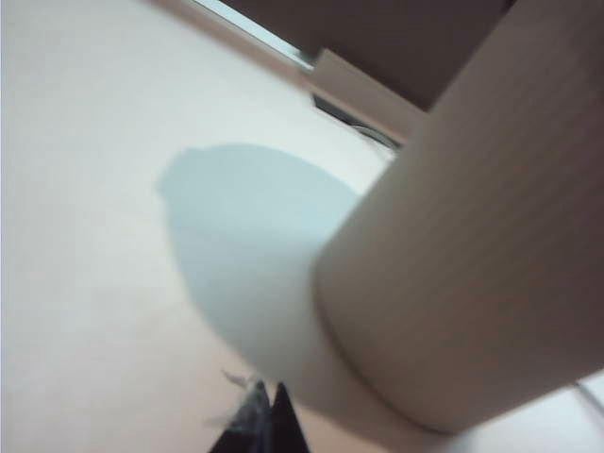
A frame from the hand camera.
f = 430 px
Comparing the spot at pixel (531, 216) and the spot at pixel (377, 310), the smaller distance from the camera belongs to the spot at pixel (531, 216).
Along the camera's viewing axis, the spot at pixel (249, 213) is 355 mm out.
Of the spot at pixel (85, 88) and the spot at pixel (486, 328), the one sitting further away is the spot at pixel (85, 88).
When the spot at pixel (48, 75) and the spot at pixel (465, 359) are compared by camera distance, the farther is the spot at pixel (48, 75).
